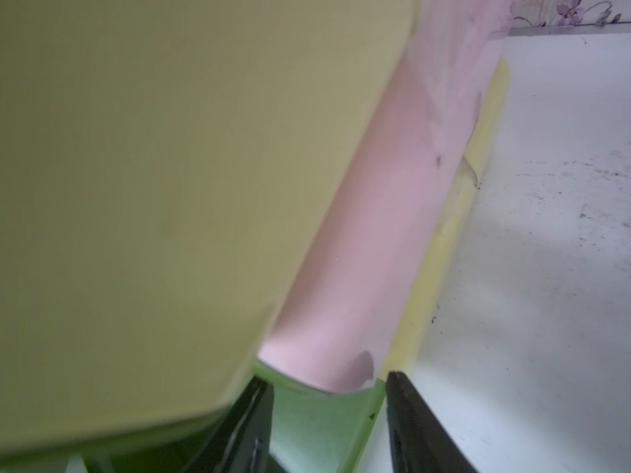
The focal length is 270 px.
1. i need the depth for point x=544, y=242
17.0 centimetres.
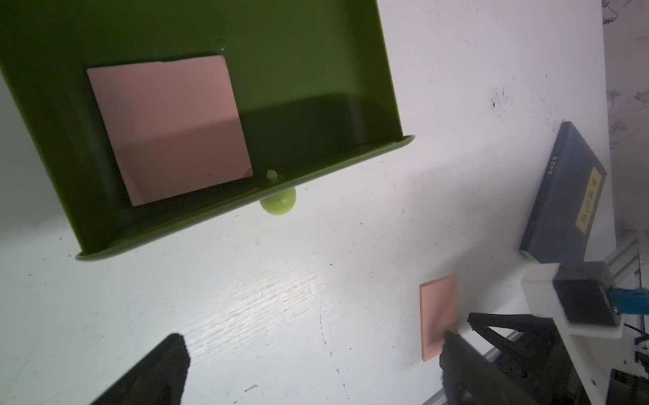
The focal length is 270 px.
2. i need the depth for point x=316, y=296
23.3 centimetres.
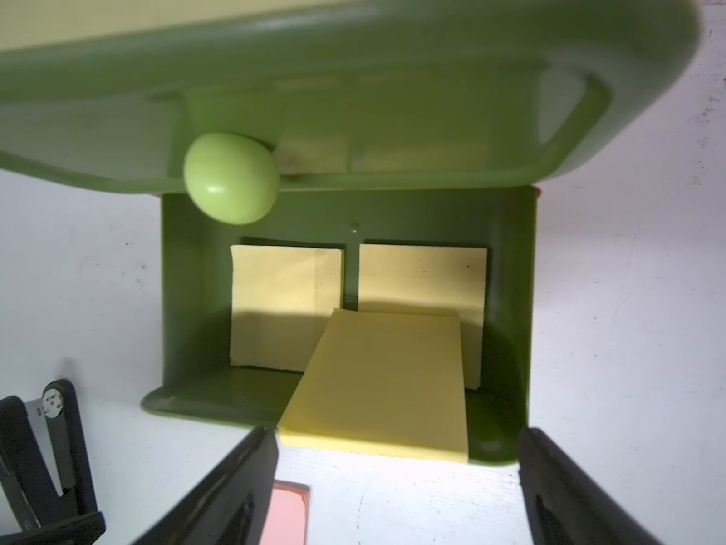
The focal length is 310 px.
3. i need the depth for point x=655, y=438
20.7 centimetres.
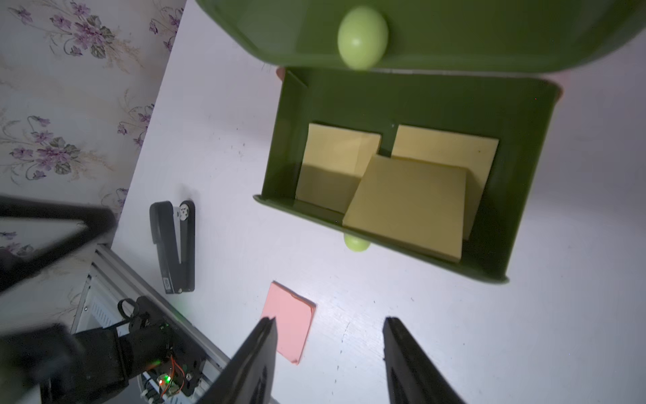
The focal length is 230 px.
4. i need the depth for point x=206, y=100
42.9 centimetres.
